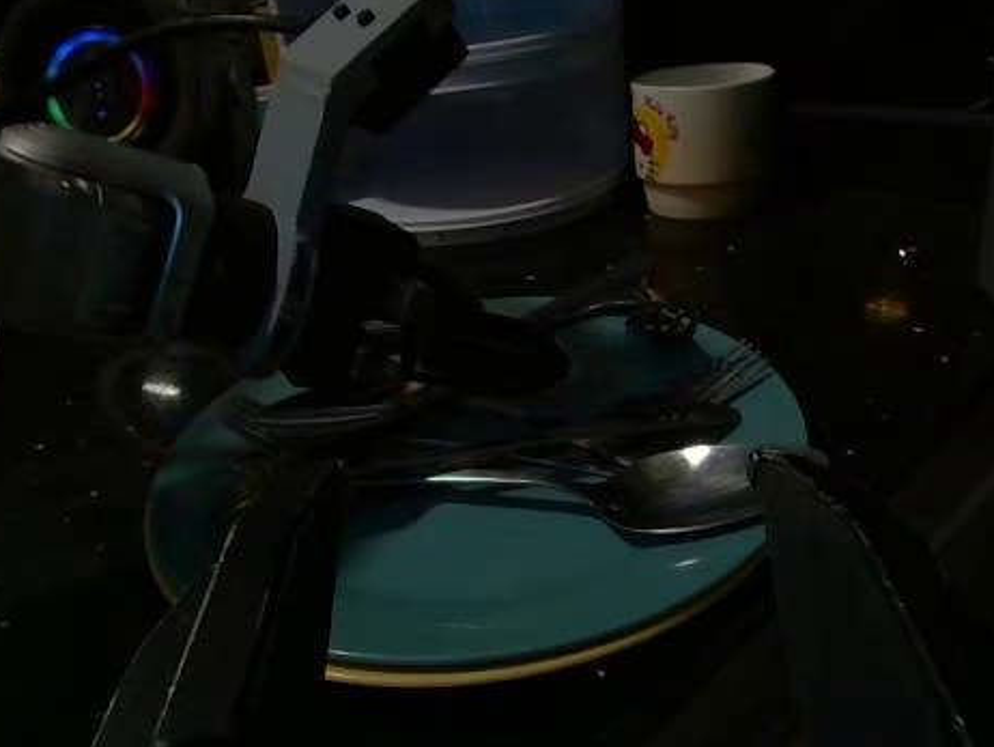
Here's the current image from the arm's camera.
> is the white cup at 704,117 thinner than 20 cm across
yes
